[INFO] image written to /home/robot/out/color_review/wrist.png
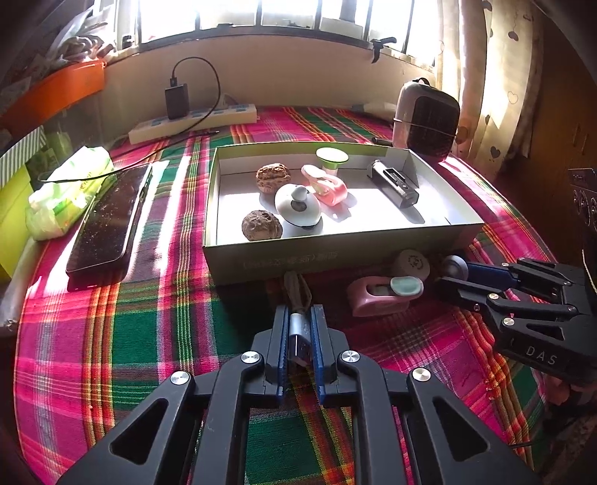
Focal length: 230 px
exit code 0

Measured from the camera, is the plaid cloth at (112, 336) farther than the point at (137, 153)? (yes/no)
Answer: No
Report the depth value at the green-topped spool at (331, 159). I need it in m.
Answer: About 0.216 m
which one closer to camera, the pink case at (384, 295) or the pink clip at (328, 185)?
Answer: The pink case
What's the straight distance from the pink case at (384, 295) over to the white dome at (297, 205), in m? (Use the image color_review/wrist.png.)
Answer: About 0.093 m
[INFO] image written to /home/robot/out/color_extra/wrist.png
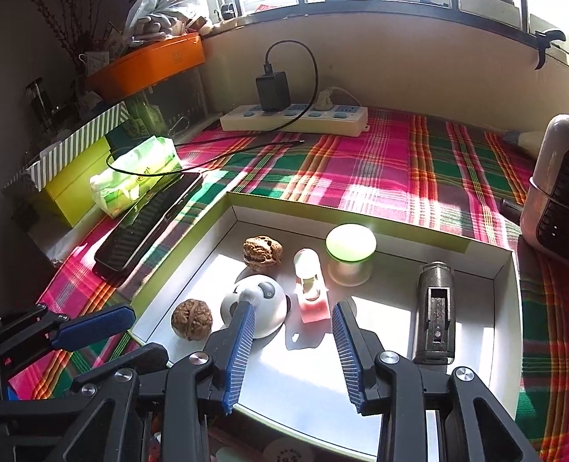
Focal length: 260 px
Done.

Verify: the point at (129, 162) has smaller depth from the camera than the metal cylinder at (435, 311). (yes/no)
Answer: No
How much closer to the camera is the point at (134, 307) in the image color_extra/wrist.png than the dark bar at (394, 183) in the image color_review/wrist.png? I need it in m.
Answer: 0.069 m
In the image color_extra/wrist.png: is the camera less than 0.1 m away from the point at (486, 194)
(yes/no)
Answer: No
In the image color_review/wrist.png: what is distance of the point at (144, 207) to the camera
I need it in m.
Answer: About 0.195 m
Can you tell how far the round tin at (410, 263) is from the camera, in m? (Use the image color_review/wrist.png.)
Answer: About 0.149 m
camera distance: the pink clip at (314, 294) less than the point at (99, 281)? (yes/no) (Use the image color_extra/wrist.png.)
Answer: Yes
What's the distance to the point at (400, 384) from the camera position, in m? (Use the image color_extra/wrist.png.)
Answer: About 0.060 m
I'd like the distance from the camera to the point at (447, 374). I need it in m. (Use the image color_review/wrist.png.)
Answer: About 0.112 m
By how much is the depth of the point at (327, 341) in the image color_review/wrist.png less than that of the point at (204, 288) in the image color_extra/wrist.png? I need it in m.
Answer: 0.110 m
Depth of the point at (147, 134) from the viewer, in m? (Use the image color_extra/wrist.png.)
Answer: About 0.461 m
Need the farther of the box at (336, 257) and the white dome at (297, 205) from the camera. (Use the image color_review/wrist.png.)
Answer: The white dome
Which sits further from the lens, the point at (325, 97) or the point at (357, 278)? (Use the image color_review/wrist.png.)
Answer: The point at (325, 97)
